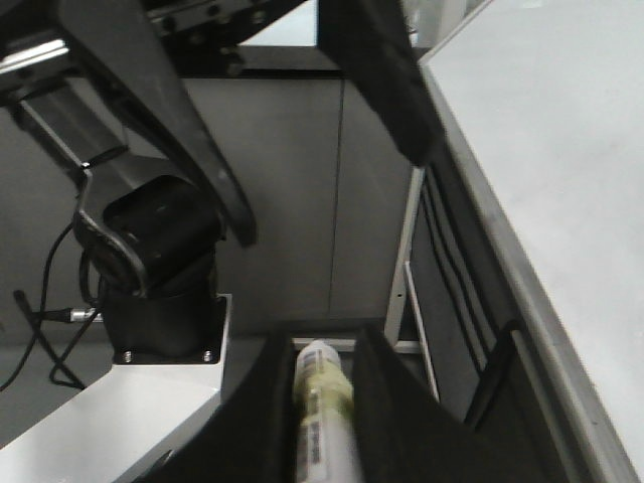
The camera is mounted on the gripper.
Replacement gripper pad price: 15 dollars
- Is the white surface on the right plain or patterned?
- Mostly plain
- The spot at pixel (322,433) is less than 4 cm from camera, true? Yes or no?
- no
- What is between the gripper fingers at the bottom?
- A pale, rounded-ended object with some coloured areas is between the dark fingers.
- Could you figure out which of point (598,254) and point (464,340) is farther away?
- point (464,340)
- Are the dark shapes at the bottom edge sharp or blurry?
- Blurry
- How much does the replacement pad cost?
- 15 dollars
